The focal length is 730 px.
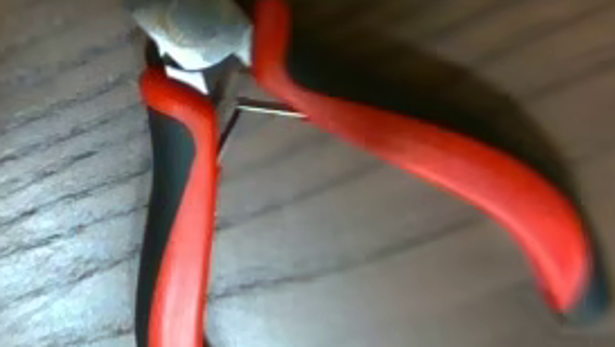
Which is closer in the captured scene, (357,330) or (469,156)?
(469,156)

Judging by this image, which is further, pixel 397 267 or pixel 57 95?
pixel 397 267

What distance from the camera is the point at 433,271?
14.4 centimetres

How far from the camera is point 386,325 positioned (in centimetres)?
14.7

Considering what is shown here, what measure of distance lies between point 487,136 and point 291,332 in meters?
0.050

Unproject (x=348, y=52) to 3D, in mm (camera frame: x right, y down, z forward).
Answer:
(6, -20, 123)

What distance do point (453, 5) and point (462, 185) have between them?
0.094ft

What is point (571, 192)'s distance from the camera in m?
0.142

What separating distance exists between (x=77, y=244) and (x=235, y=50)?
0.154 feet

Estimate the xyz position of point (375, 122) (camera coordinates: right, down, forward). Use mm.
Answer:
(10, -8, 116)

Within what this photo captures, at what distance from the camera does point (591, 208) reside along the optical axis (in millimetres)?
145

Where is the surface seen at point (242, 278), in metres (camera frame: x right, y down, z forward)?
(-0.012, 0.019, 0.136)

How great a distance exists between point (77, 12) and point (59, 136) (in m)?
0.021

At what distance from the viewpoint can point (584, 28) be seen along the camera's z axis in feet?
0.426

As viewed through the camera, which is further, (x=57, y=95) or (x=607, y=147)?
(x=607, y=147)

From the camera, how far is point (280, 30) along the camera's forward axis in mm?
109

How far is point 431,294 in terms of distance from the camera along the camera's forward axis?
0.479 ft

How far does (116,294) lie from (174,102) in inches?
1.72

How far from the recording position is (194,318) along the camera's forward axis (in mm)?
123

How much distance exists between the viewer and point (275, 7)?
0.109 metres
